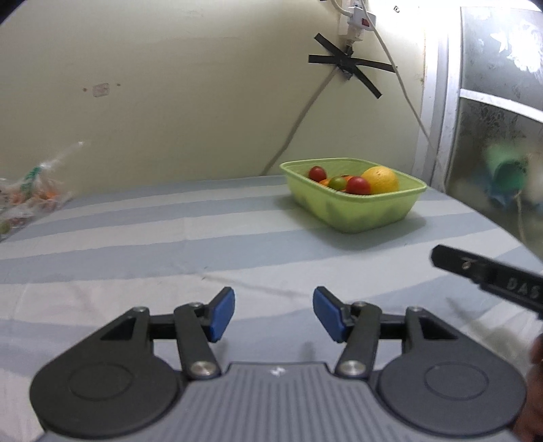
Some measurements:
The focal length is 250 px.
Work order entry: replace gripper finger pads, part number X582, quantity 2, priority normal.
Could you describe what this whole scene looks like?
A broad surface with pale stripes stretches out in front of a cream-coloured backdrop, with a green container of red and yellow round items towards the back right. Something clear and crinkled, like plastic, sits at the left edge. Black gripper parts fill the bottom of the view and reach in from the right.

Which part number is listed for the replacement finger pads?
The part number listed is X582.

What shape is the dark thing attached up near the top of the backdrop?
It is shaped like an X, with two strips crossing each other.

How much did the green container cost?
Can't tell from the photo.

How far from the camera would you say the large yellow fruit at pixel (380,180) is?
It's roughly 290 mm from the lens.

